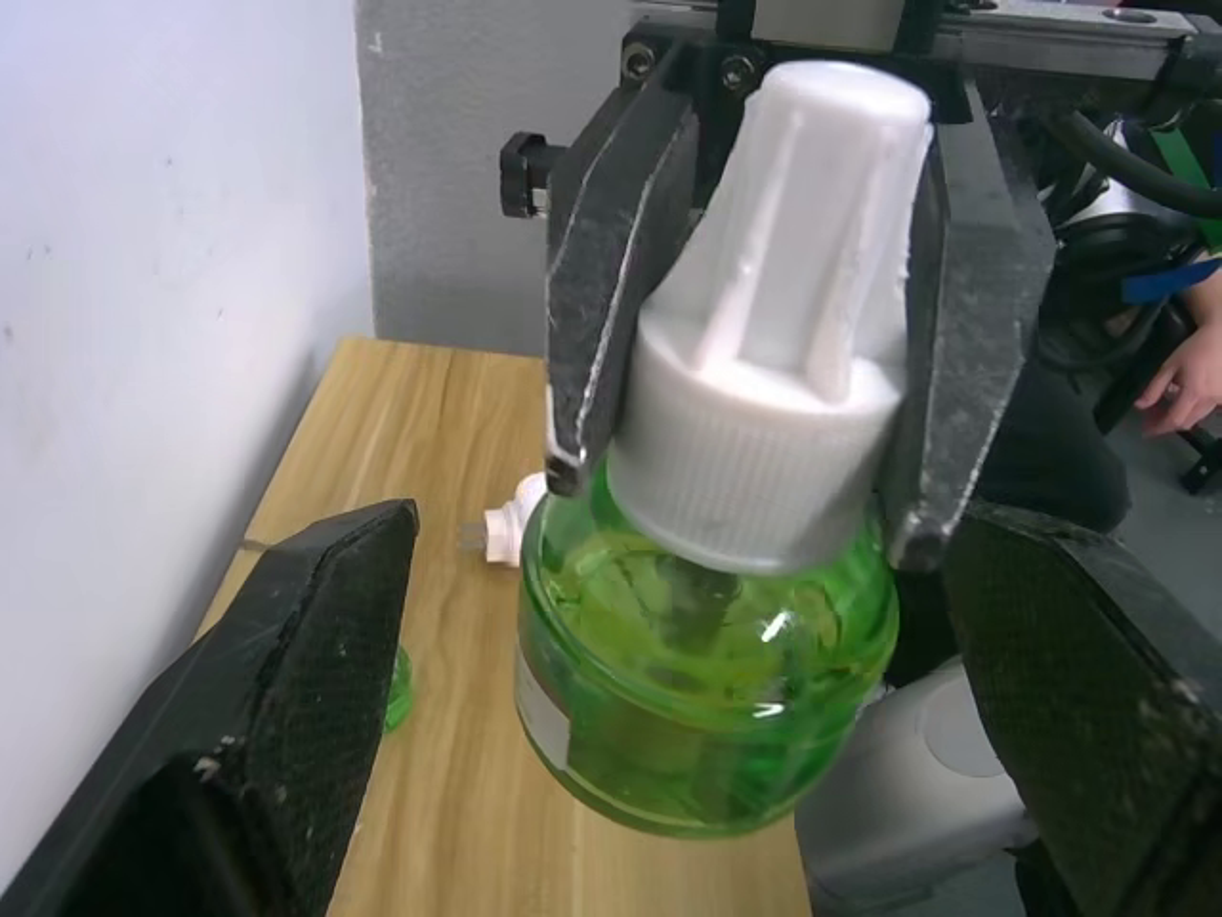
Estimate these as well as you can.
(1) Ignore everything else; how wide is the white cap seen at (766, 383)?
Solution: Roughly 0.025 meters
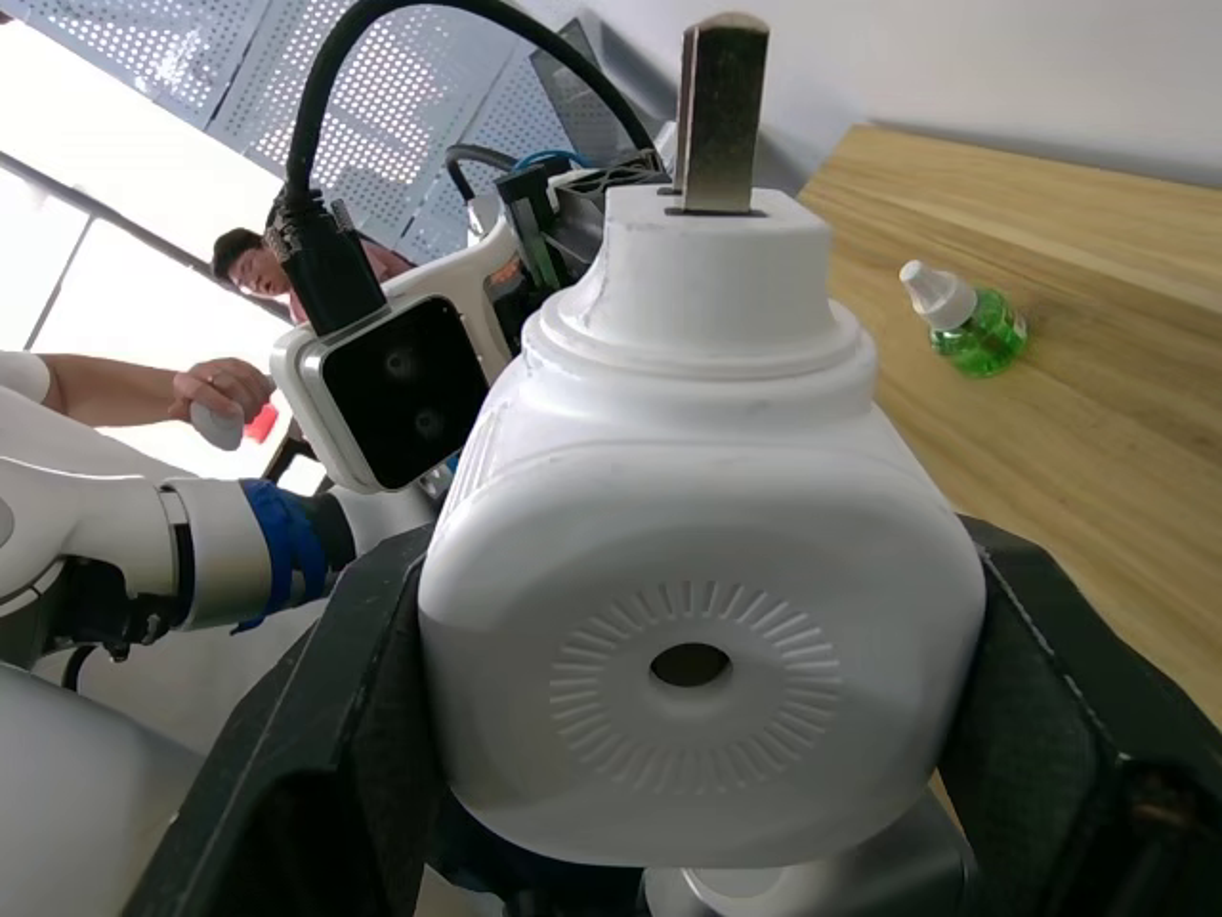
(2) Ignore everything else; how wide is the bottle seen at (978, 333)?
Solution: Roughly 0.038 meters
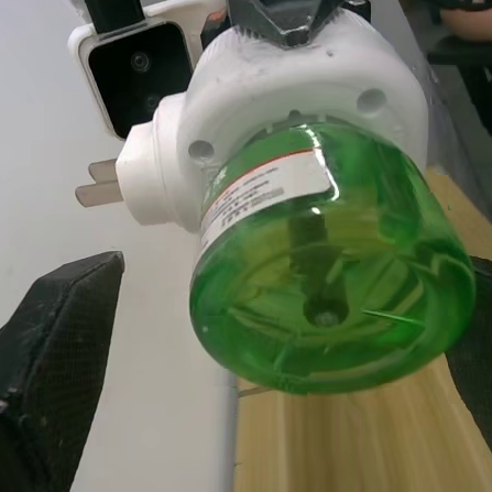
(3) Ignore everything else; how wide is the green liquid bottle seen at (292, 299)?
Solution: Roughly 0.044 meters
